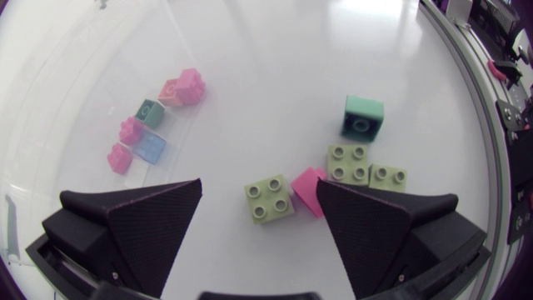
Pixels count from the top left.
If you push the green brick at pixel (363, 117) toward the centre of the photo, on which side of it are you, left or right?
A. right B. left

A

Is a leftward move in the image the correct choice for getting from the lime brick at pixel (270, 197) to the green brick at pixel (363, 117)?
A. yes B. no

B

